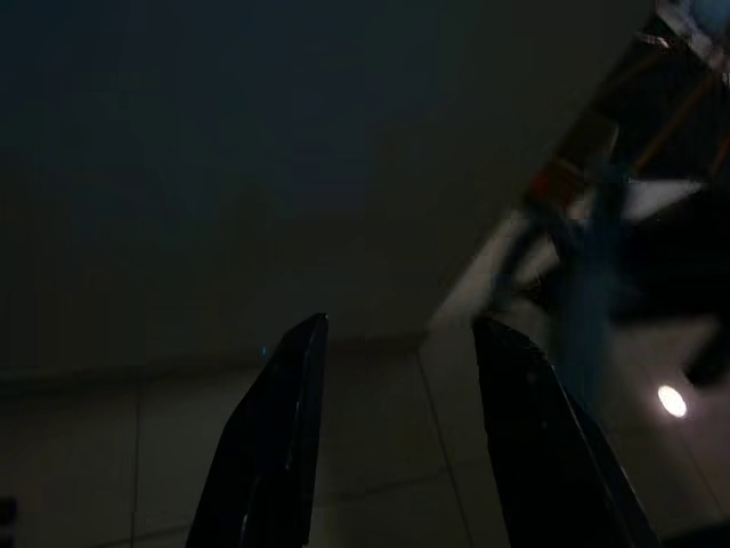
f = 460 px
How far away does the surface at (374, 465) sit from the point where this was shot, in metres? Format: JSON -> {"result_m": 0.850}
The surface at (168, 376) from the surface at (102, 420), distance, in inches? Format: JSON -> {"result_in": 5.2}
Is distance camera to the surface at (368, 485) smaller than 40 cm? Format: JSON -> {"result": false}
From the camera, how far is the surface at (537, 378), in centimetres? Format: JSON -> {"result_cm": 8.1}
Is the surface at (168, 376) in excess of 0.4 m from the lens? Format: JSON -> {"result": true}
